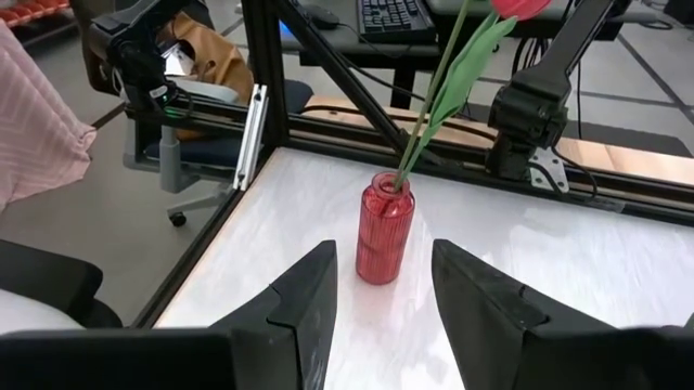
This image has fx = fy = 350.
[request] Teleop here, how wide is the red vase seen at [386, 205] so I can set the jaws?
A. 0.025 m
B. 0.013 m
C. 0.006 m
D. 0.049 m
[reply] D. 0.049 m
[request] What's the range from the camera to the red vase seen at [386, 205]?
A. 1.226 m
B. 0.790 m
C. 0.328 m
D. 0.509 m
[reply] C. 0.328 m
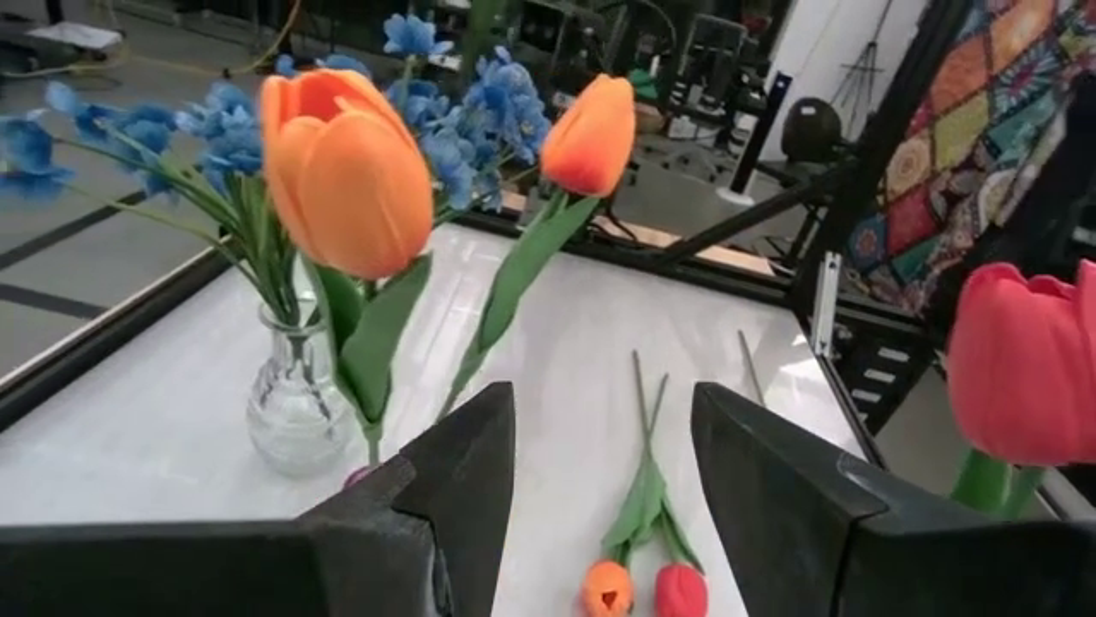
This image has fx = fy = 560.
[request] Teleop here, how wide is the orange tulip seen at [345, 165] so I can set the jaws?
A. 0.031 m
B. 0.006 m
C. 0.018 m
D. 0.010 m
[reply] A. 0.031 m
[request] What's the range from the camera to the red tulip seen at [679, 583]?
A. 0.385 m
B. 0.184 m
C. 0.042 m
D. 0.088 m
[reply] A. 0.385 m
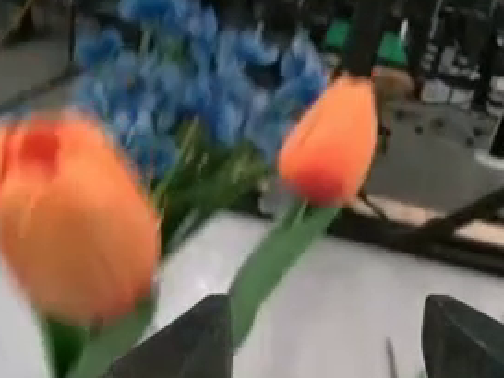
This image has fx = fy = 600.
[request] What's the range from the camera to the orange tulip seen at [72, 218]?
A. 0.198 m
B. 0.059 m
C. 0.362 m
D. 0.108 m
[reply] D. 0.108 m
